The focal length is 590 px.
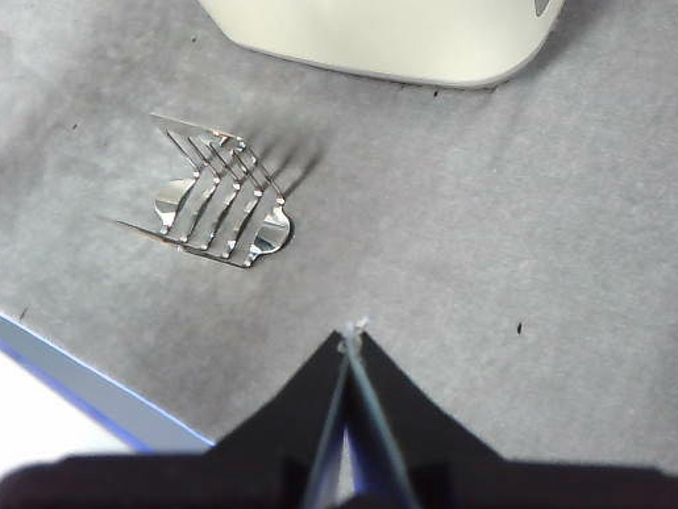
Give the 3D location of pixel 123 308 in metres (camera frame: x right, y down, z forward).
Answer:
(-0.148, 0.037, 0.415)

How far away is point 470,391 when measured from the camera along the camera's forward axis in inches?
12.40

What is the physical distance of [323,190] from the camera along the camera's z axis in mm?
390

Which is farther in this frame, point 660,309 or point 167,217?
point 167,217

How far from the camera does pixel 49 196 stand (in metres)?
0.48

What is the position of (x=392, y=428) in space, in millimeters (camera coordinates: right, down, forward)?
(8, 26, 89)

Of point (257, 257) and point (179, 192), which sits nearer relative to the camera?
point (257, 257)

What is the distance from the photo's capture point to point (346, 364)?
11.1 cm

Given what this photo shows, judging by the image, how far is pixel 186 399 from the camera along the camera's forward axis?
1.228ft

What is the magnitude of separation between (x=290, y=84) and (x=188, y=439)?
250 mm

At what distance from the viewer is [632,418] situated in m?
0.28

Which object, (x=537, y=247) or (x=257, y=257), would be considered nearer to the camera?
(x=537, y=247)

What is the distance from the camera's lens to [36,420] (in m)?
0.41

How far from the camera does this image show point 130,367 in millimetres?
397

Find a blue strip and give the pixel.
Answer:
(48, 368)

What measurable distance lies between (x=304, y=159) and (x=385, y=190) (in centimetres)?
6.5

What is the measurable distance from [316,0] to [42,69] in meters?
0.33

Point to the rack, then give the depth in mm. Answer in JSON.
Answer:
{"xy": [220, 191], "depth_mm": 419}

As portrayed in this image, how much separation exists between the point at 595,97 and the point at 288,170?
199mm
